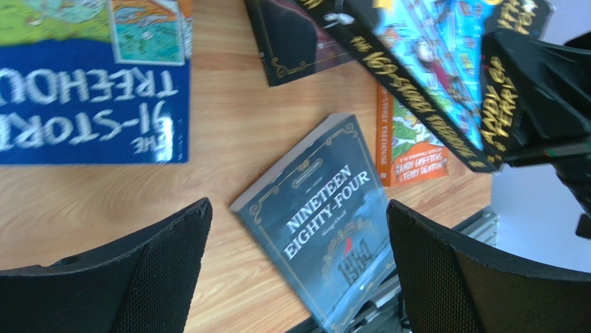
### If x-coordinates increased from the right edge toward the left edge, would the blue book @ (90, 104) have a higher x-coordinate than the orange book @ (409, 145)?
yes

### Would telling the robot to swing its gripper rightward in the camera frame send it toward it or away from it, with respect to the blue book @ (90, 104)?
away from it

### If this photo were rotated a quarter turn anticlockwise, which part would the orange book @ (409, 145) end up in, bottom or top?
top

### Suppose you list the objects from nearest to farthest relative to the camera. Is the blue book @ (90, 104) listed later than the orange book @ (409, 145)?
no

